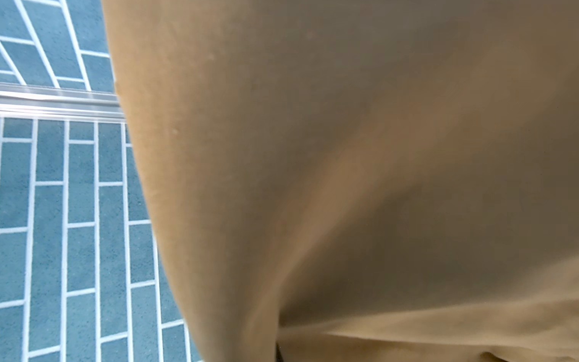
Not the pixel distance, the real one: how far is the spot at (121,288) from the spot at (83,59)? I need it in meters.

About 0.33 meters

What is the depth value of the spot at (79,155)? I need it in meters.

About 0.39 meters

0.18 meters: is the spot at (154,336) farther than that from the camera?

Yes

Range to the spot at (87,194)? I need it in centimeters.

About 38 centimeters

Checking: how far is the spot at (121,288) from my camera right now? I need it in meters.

About 0.37 meters

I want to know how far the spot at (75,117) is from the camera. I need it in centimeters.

About 40 centimeters

